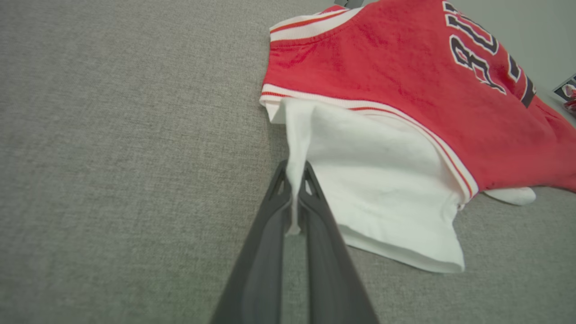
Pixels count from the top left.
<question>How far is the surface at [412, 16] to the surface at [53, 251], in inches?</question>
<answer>approx. 10.1 in</answer>
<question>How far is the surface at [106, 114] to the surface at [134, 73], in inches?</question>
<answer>approx. 1.4 in</answer>
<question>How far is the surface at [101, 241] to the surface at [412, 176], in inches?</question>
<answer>approx. 6.5 in</answer>
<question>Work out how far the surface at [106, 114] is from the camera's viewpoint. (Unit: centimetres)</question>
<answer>approx. 11.5 cm</answer>
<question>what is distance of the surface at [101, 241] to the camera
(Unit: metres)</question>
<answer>approx. 0.088 m</answer>
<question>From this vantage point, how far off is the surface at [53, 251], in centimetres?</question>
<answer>approx. 8.2 cm</answer>
